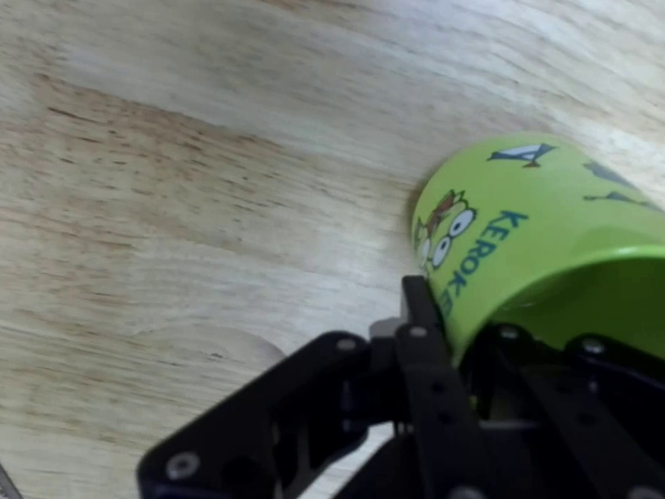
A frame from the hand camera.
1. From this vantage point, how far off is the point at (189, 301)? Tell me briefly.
23.0 centimetres from the camera.
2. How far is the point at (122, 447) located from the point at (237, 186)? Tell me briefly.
Somewhere around 14.0 centimetres.
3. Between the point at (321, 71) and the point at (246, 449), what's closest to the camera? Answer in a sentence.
The closer one is the point at (246, 449).
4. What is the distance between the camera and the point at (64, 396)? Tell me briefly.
Maybe 24.0 centimetres.
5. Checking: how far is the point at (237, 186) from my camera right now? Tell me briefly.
Roughly 21.8 centimetres.
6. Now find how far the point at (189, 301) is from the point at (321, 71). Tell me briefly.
Looks like 11.5 centimetres.
